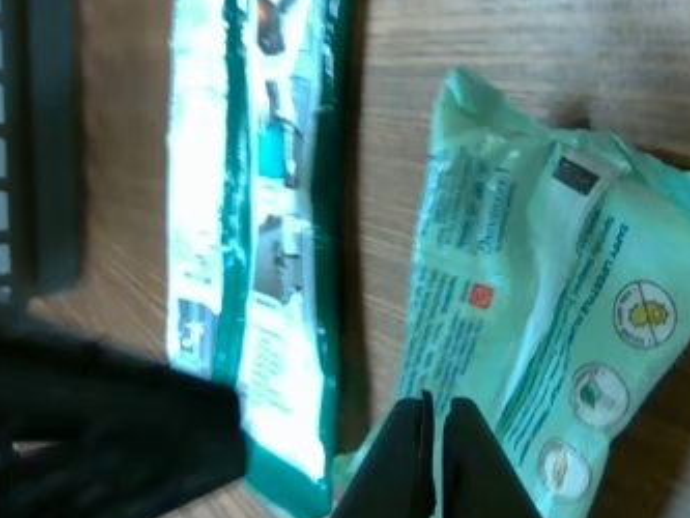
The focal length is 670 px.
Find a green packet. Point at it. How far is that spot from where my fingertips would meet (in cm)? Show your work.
Where the fingertips would meet: at (435, 429), depth ≈ 9.5 cm
Green packet: at (589, 245), depth ≈ 13.5 cm
Forward = object depth − fingertip depth = 13.5 − 9.5 = 4.0 cm
Right of the fingertips ≈ 3.1 cm
Down from the fingertips ≈ -2.2 cm
Total distance = √(forward² + right² + down²) = √(4.0² + 3.1² + (-2.2)²) = 5.5 cm
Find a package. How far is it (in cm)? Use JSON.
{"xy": [262, 17], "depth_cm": 25.4}
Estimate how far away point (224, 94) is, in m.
0.282
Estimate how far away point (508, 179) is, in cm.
14.9
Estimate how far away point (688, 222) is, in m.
0.127
